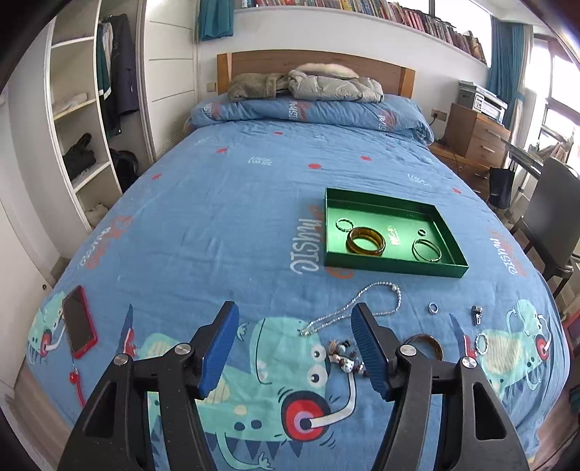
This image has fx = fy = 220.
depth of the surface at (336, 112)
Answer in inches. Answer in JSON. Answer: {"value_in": 44.1}
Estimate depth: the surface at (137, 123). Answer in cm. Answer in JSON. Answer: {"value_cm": 97.6}
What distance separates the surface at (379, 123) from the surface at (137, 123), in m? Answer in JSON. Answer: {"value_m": 1.509}
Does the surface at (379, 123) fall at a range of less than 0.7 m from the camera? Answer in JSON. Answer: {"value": false}
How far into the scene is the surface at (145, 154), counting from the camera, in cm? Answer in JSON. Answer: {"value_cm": 113.7}
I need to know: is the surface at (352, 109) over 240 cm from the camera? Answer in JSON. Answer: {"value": false}
